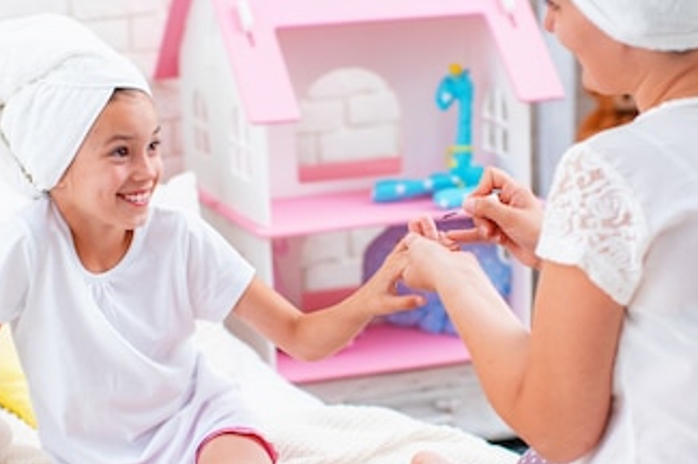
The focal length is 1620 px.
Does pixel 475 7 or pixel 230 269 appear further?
pixel 475 7

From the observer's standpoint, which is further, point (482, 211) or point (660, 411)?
point (482, 211)

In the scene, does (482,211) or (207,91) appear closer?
(482,211)

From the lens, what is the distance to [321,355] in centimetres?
222

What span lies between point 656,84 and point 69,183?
2.90 feet

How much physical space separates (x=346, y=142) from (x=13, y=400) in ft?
4.63

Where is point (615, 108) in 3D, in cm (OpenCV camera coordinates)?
(64, -30, 391)

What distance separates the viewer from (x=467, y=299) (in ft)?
5.59

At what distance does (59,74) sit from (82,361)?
384mm

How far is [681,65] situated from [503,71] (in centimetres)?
178

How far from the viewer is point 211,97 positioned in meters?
3.31

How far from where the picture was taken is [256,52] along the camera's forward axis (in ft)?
10.2

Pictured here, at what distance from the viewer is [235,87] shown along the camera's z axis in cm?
312

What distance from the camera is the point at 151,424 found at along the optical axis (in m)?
2.22

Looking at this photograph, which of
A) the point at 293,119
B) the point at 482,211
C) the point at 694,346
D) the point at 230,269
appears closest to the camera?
the point at 694,346

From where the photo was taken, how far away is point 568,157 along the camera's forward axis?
1562mm

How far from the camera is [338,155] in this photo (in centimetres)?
373

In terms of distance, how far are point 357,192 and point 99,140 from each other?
1397 mm

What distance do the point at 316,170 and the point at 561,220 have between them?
214 centimetres

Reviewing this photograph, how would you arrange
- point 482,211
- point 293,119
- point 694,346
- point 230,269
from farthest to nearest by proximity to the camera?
point 293,119
point 230,269
point 482,211
point 694,346

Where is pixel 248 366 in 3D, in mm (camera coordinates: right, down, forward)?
(-175, 233, 2807)

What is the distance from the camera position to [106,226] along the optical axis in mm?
2234

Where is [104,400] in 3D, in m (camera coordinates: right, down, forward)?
(-0.33, 0.23, 2.18)
